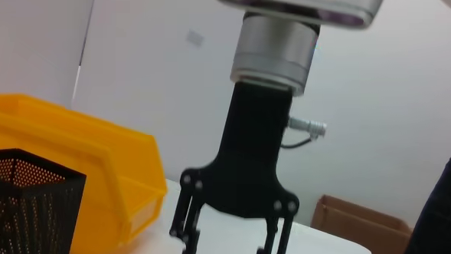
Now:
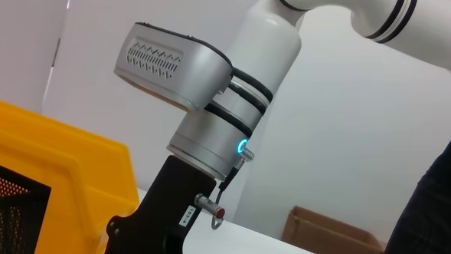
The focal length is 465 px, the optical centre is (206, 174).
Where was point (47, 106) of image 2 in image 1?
[77, 102]
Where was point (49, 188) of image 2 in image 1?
[84, 175]
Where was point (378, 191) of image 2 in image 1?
[408, 177]
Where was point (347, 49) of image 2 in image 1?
[372, 33]
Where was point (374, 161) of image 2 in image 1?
[403, 146]
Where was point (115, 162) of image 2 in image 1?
[143, 152]
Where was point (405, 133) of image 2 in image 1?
[435, 117]
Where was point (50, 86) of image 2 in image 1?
[79, 83]
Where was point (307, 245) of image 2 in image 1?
[336, 233]
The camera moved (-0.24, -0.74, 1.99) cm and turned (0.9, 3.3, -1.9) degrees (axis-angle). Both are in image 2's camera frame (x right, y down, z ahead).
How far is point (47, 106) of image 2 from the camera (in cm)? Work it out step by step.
Same point in image 1: (77, 102)
Lens distortion: small
With the camera's turn undone = (77, 102) rotated by (-0.9, -3.3, 1.9) degrees = (50, 104)
Shift in x = 50 − 47 = 3 px, too small to triangulate
Estimated depth ≈ 86.8 cm
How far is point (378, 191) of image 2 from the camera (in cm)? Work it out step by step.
Same point in image 1: (408, 177)
Lens distortion: small
With the camera's turn undone = (408, 177) rotated by (-0.9, -3.3, 1.9) degrees = (377, 190)
Shift in x = 377 − 378 = -1 px, too small to triangulate
Estimated depth ≈ 275.0 cm
